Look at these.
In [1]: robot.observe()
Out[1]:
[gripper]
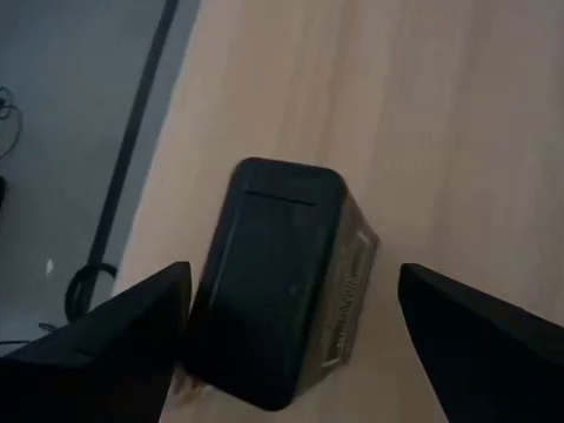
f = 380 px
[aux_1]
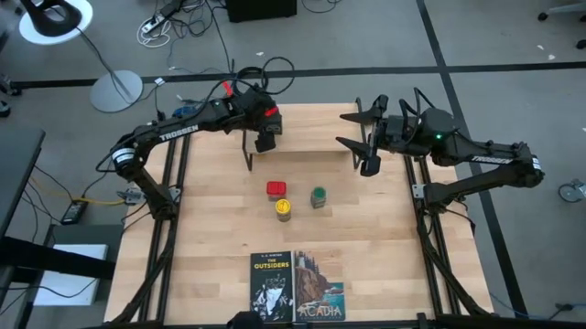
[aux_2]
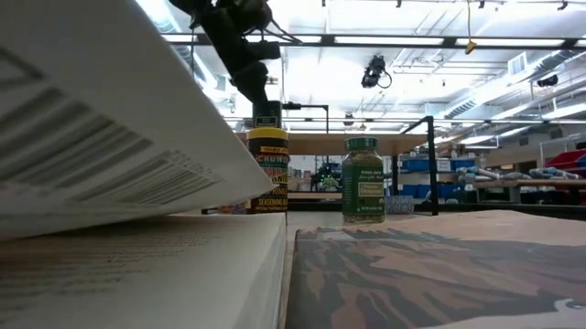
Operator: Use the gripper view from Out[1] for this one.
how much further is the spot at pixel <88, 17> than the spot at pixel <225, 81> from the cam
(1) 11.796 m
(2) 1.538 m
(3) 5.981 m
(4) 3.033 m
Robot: 2
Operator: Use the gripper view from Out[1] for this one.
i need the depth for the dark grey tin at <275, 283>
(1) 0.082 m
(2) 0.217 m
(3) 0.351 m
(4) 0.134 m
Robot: 1
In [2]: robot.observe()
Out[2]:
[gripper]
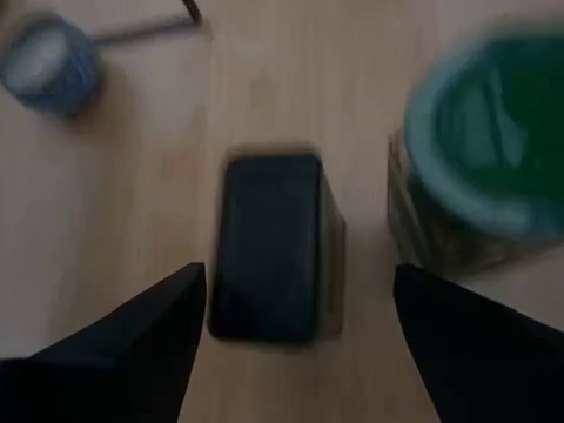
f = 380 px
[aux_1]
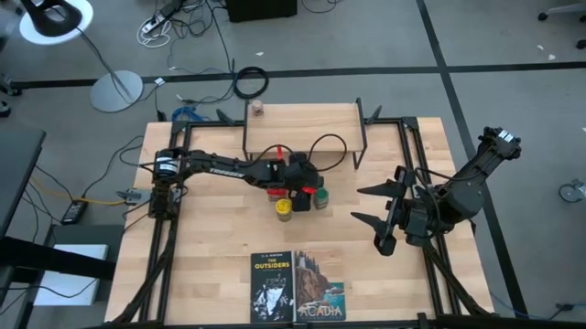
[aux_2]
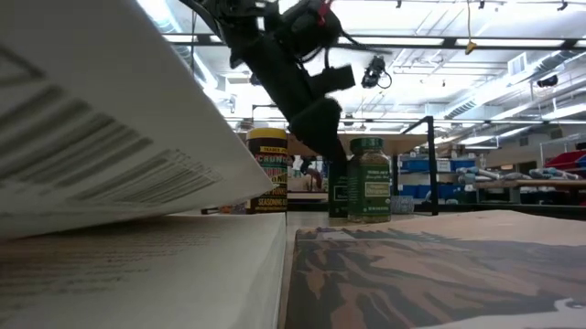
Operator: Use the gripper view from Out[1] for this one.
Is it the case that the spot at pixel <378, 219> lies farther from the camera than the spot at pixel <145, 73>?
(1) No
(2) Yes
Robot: 1
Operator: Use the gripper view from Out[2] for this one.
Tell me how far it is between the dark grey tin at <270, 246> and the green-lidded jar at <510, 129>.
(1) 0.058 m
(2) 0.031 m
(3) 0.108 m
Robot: 1
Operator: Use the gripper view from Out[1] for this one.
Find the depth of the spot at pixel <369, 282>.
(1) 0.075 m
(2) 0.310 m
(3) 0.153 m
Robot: 3
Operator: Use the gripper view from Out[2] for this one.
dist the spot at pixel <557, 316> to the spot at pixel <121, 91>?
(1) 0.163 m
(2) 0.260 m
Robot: 2
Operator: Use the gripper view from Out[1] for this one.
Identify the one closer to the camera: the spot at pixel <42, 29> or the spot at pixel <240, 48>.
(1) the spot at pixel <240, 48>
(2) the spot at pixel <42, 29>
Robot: 1
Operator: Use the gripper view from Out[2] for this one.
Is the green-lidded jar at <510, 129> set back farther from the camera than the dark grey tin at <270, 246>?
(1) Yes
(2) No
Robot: 2
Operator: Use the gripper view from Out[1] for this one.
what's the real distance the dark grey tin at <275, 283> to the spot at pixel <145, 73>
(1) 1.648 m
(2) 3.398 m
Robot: 1
